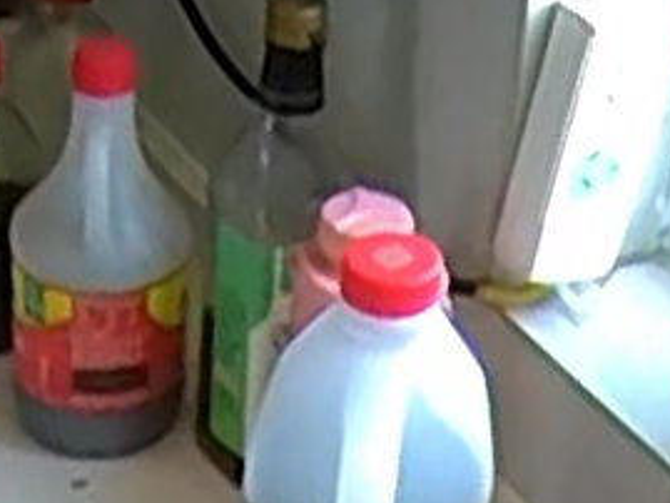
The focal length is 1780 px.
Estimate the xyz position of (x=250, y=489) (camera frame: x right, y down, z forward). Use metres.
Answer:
(-0.029, 0.084, 0.642)

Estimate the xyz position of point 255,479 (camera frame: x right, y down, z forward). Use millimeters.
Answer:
(-28, 81, 642)

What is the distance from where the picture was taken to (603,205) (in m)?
0.813

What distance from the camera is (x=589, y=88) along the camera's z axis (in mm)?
776

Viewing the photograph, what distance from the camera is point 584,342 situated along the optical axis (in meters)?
0.842

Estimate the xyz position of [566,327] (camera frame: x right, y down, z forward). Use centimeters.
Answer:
(10.9, 3.6, 84.0)

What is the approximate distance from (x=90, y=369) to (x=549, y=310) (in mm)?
241

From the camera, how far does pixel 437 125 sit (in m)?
0.892

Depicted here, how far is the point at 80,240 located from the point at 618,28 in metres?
0.282

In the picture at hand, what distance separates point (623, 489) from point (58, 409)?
29.7 cm

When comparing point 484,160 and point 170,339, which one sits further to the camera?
point 170,339

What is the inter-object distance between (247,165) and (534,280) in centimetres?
15.2

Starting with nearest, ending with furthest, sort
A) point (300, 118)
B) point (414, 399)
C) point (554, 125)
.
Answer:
point (414, 399)
point (554, 125)
point (300, 118)

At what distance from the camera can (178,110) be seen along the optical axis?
1.281 m

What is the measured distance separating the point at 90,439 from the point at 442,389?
370 millimetres

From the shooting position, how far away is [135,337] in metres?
0.916

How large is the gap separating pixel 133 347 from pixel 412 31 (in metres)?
0.213

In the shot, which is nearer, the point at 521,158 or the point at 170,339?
the point at 521,158

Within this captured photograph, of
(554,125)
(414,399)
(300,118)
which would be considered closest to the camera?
(414,399)

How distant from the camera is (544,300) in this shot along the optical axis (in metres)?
0.838

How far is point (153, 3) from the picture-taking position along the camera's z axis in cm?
122.1

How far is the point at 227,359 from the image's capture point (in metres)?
0.906

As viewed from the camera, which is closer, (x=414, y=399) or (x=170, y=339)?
(x=414, y=399)
